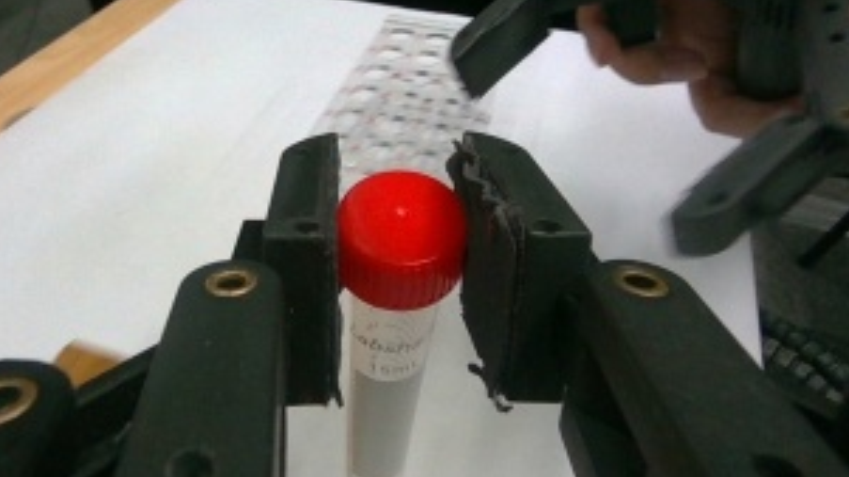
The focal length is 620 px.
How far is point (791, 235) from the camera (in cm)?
119.3
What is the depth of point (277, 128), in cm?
44.6
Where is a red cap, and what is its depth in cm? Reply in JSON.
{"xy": [401, 221], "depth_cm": 9.4}
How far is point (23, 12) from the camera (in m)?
2.005
